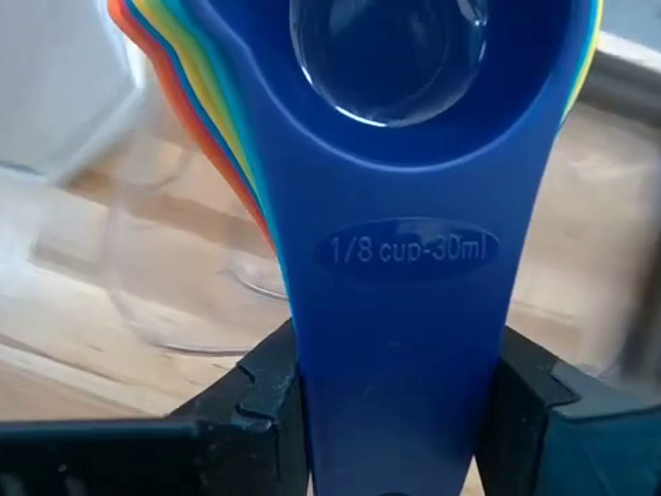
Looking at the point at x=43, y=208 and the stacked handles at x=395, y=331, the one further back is the point at x=43, y=208.
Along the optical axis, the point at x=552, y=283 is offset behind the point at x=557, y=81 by 7.1 inches.
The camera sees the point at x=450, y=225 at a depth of 2.7 inches.
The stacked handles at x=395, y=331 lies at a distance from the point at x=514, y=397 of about 0.8 inches.
